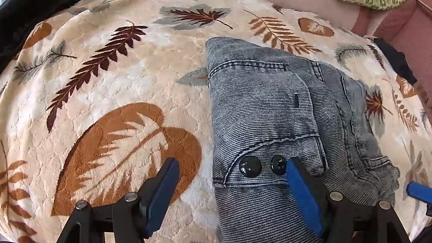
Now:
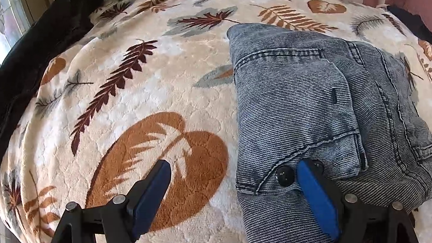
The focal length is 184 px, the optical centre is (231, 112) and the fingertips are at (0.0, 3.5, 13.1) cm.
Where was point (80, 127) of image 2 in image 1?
[58, 102]
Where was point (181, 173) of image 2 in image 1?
[155, 166]
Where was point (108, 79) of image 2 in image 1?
[92, 57]
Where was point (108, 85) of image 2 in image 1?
[91, 63]
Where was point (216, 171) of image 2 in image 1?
[189, 169]
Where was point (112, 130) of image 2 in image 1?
[90, 111]
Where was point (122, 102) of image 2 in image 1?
[104, 85]
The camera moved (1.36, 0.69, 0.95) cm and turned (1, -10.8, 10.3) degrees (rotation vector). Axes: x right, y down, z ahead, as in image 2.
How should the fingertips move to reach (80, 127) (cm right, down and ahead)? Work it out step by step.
Match in image 1: (58, 102)
Lens distortion: too large to triangulate
Depth: about 17.0 cm
Right of the camera: about -18.7 cm
Down from the camera: about 1.8 cm
Offset = (right, down, depth) - fingertips = (-18.7, 1.8, 17.0) - (0.0, 3.5, 13.1) = (-18.7, -1.7, 3.9) cm
Would closing now pinch that exact spot? no
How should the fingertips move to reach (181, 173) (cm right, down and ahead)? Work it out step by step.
Match in image 1: (155, 166)
Lens distortion: too large to triangulate
Depth: about 13.9 cm
Right of the camera: about -4.1 cm
Down from the camera: about 4.9 cm
Offset = (right, down, depth) - fingertips = (-4.1, 4.9, 13.9) - (0.0, 3.5, 13.1) = (-4.1, 1.4, 0.8) cm
Would closing now pinch that exact spot? maybe
